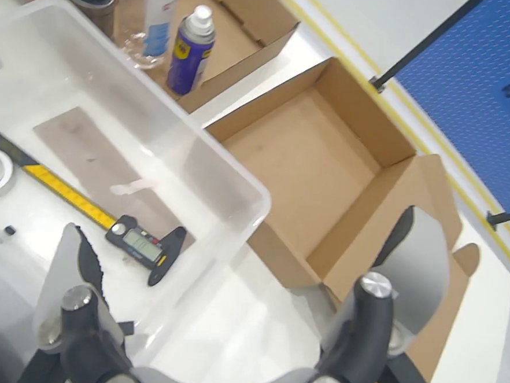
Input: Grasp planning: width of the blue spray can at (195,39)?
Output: around 4.1 cm
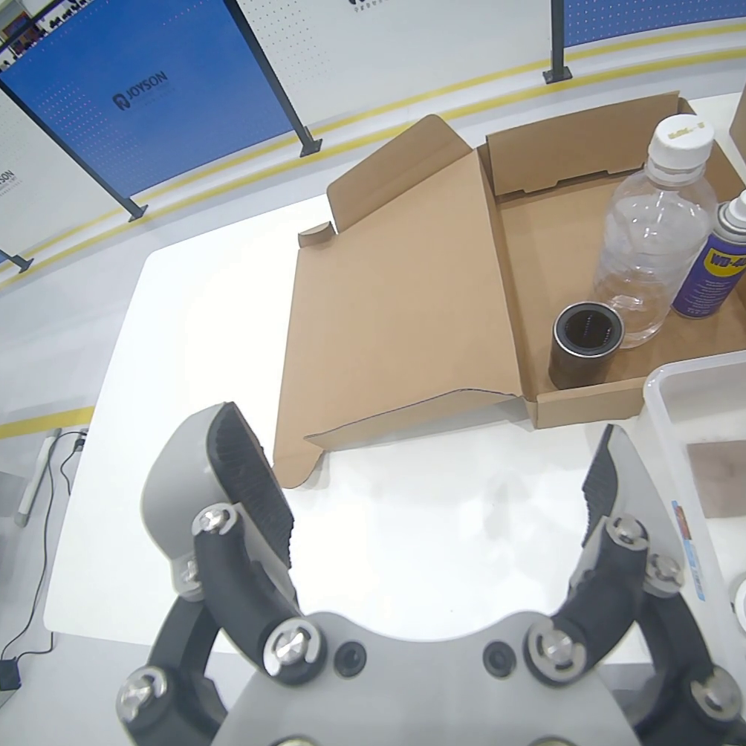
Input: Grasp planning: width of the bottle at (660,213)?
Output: around 6.3 cm
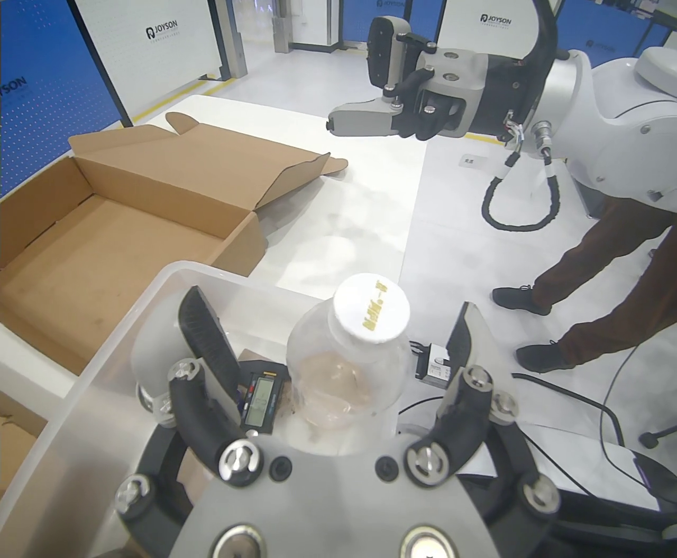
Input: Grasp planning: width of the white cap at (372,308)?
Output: around 2.8 cm
